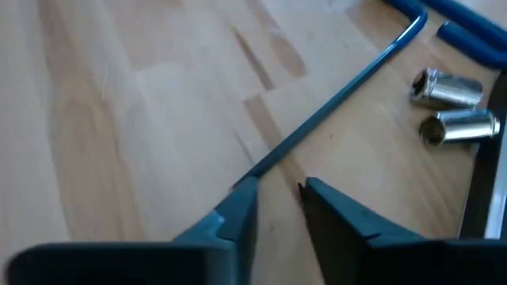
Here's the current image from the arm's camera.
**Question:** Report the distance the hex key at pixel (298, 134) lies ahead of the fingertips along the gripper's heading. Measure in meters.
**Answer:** 0.022 meters

